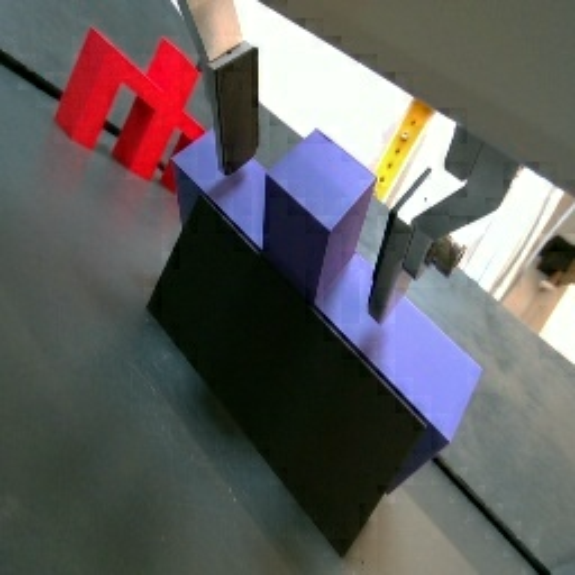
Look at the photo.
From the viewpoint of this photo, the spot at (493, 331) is 40.9 centimeters away.
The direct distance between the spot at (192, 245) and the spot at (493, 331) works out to 38.4 centimeters.
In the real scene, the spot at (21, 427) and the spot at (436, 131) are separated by 61.1 centimeters, point to point.
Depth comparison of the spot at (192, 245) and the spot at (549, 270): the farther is the spot at (549, 270).
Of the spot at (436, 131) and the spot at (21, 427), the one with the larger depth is the spot at (436, 131).
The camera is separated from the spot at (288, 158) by 13.2 centimeters.
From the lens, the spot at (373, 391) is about 13.0 centimeters away.
